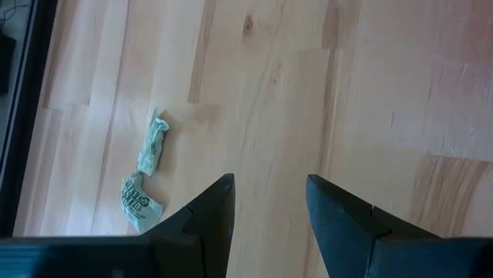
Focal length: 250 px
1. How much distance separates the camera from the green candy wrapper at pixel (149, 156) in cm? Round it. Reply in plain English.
From the look of it, the green candy wrapper at pixel (149, 156) is 22 centimetres from the camera.
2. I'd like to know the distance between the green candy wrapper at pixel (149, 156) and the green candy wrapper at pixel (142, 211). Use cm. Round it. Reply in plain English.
The estimated distance from the green candy wrapper at pixel (142, 211) to the green candy wrapper at pixel (149, 156) is 5 centimetres.
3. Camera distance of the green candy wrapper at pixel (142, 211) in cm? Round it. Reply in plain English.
The green candy wrapper at pixel (142, 211) is at a depth of 22 centimetres.
